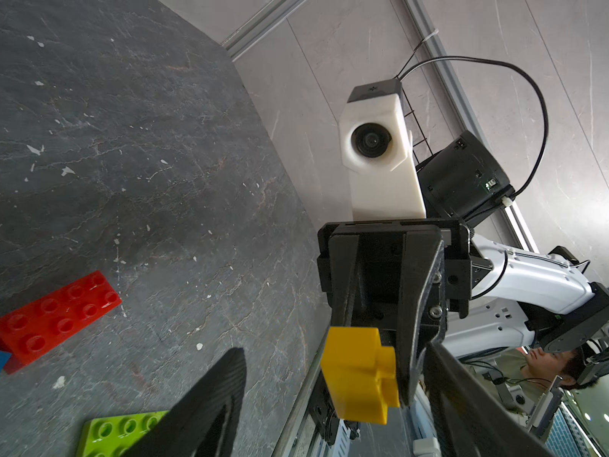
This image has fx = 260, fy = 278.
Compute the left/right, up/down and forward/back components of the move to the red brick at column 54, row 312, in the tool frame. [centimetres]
19.3 cm left, 4.5 cm down and 6.7 cm forward
